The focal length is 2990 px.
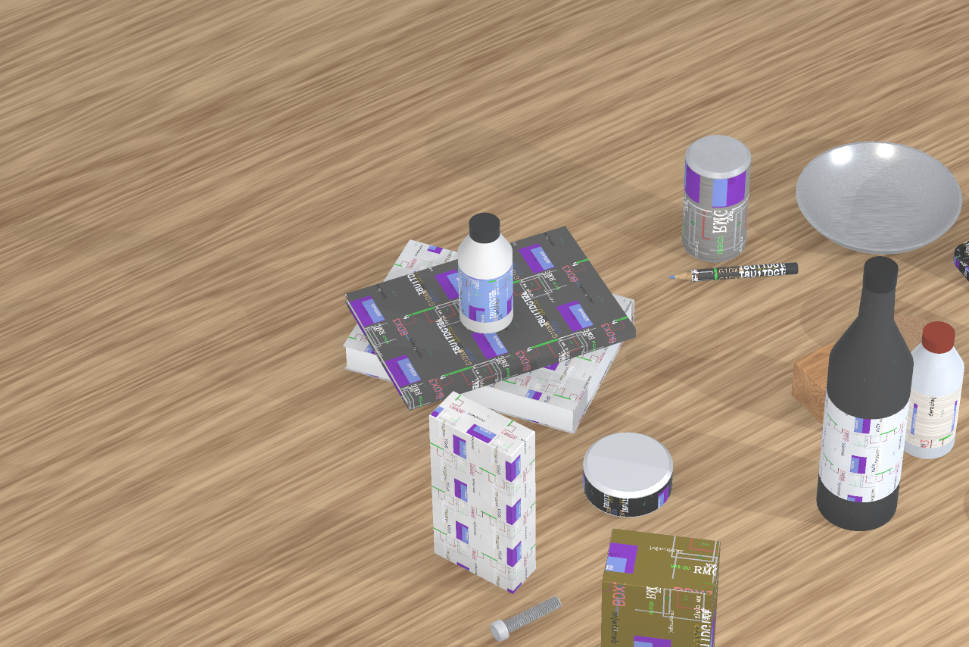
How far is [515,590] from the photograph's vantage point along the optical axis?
2.752 metres

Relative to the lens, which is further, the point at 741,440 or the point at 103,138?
the point at 103,138

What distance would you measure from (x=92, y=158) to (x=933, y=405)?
958mm

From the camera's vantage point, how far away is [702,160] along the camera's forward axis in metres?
2.996

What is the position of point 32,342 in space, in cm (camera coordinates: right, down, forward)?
(-45.2, 1.9, 299.7)

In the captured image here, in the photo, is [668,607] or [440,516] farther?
[440,516]

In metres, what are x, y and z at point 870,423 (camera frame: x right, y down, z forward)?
(0.348, 0.090, 2.698)

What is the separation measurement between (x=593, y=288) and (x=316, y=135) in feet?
1.356

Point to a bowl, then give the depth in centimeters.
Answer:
(879,197), 312.9 centimeters

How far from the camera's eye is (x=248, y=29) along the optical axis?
11.000ft

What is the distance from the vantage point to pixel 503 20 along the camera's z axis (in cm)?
335.9

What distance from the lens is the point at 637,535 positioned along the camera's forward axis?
2570 millimetres

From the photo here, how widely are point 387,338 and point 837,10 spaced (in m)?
0.748

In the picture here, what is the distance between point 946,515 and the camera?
9.225ft

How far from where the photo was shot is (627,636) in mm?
2576

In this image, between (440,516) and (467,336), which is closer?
(440,516)

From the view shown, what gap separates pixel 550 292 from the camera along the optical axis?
297.4 cm

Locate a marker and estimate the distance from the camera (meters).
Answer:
[739, 272], 3.041 meters

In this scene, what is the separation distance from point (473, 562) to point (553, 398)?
8.26 inches
